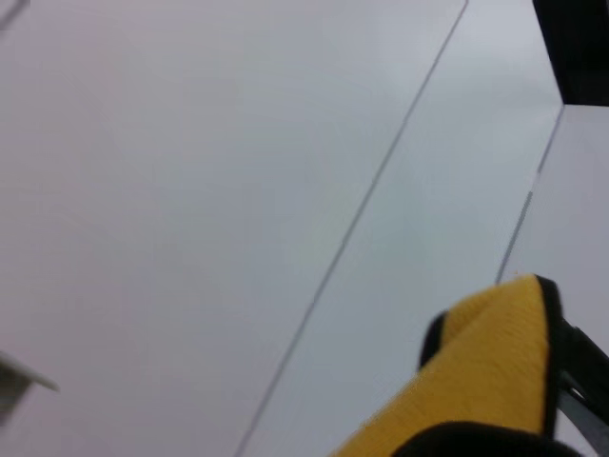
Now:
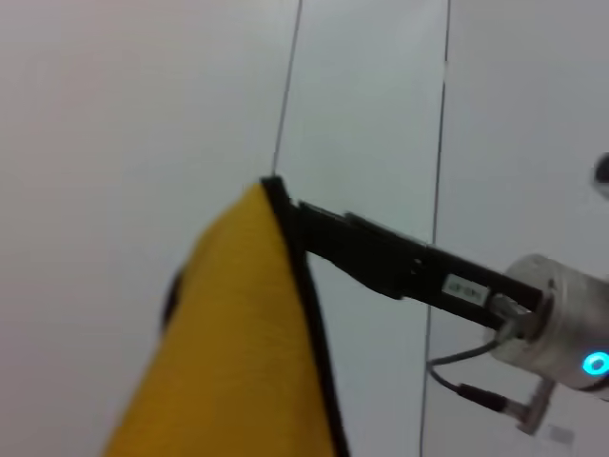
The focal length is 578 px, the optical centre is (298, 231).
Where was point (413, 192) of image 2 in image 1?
[467, 279]
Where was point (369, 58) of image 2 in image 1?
[469, 143]
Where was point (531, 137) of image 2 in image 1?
[596, 268]
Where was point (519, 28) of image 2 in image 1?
out of view
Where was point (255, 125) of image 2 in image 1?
[351, 167]
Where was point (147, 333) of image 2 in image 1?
[195, 320]
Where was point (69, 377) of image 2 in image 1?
[119, 334]
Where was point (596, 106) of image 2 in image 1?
out of view
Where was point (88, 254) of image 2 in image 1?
[174, 231]
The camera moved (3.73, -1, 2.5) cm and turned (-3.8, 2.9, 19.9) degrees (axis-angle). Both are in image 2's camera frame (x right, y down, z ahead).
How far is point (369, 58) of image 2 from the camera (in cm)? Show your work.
Same point in image 1: (469, 143)
Lens distortion: small
Without the rotation = (469, 143) rotated by (3.8, -2.9, -19.9) degrees = (394, 57)
Shift in x = 394 − 369 = 25 px
Pixels from centre = 394 − 298 = 96 px
Depth = (focal length × move right − pixels from centre × move ahead) ÷ shift = (578 × 3.73 − 96 × 2.5) ÷ 25 = (2155.94 − 240) ÷ 25 = 1915.94 ÷ 25 = 76.6 cm
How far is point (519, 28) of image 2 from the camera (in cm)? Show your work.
Same point in image 1: out of view, so can't triangulate
Estimated depth ≈ 91.3 cm
